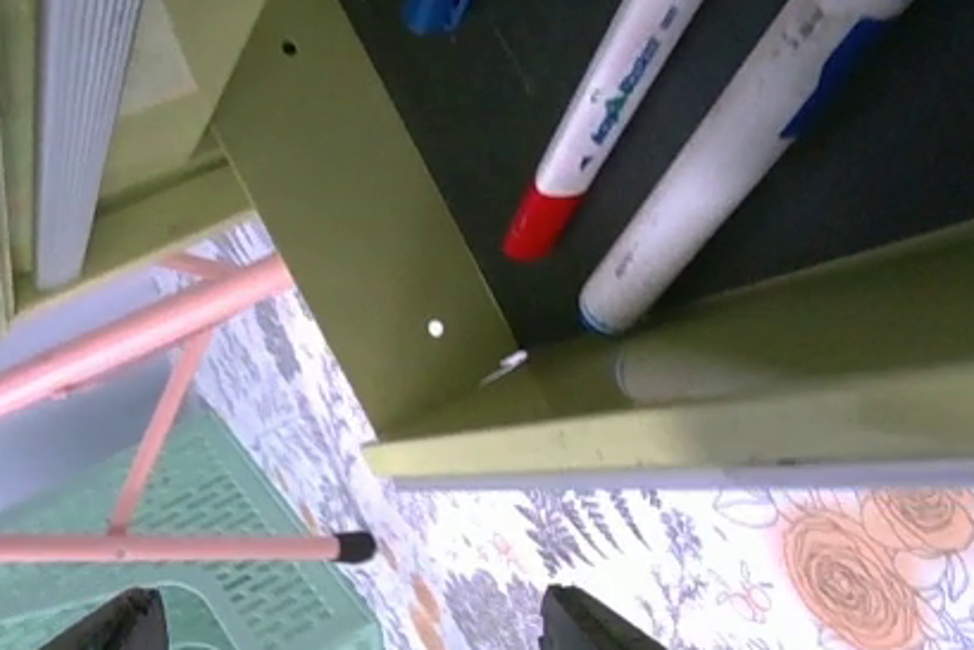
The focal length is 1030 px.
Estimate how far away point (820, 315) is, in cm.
16.4
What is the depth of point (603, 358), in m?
0.232
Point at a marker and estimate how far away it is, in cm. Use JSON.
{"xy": [672, 234], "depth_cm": 20.7}
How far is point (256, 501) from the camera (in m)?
0.784
